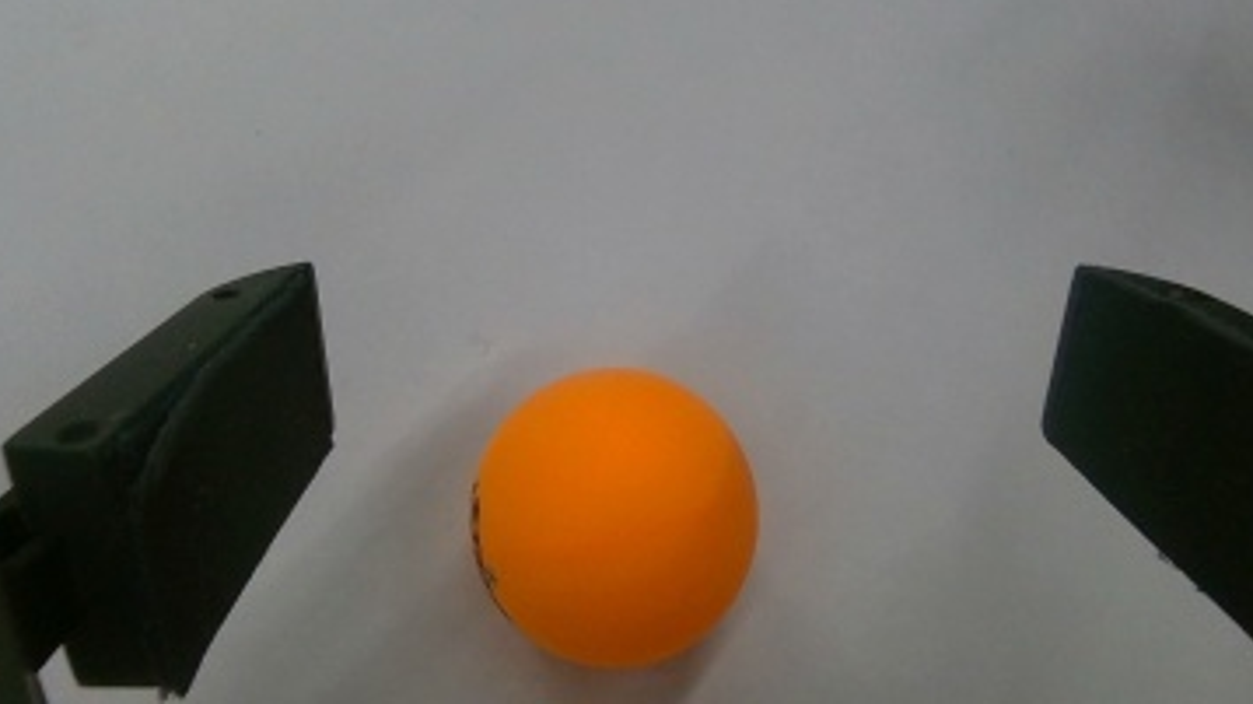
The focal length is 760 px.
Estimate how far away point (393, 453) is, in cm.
13.0
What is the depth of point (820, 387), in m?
0.147
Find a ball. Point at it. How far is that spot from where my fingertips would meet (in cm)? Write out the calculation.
Where the fingertips would meet: pixel (673, 297), depth: about 11.2 cm
Ball: pixel (617, 516), depth: about 9.5 cm
Forward = object depth - fingertip depth = 9.5 - 11.2 = -1.7 cm
Right of the fingertips: about -0.8 cm
Down from the fingertips: about 2.7 cm
Distance = sqrt(forward^2 + right^2 + down^2) = sqrt((-1.7)^2 + (-0.8)^2 + 2.7^2) = 3.3 cm
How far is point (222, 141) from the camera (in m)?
0.160
